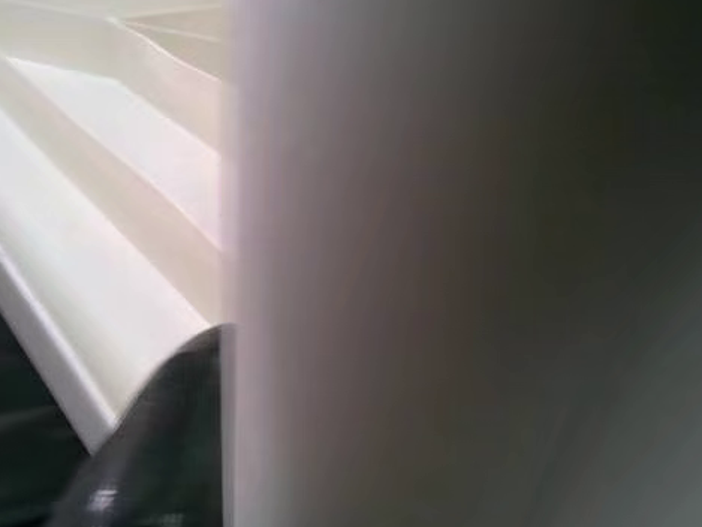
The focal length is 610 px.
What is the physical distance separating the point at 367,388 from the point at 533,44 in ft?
0.126

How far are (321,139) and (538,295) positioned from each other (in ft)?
0.090

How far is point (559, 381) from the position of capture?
6.5 cm

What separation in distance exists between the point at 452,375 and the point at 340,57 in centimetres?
3.4

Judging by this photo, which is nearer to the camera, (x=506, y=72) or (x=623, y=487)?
(x=506, y=72)

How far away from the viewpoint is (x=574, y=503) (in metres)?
0.072

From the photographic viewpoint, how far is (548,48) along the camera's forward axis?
0.052m

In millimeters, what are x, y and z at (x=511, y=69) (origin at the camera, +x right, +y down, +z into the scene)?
(14, -17, 53)

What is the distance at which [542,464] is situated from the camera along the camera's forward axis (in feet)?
0.225

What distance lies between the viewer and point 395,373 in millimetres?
66

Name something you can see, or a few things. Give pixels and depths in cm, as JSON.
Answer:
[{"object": "white leg", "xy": [497, 286], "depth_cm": 5.9}]

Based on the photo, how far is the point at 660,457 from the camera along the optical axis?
7.3 cm

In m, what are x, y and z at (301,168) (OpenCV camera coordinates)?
(-0.006, -0.011, 0.068)

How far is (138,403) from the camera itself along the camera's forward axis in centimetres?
7.1

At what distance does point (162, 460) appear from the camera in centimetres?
6.3

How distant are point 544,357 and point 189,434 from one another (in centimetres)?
4.0
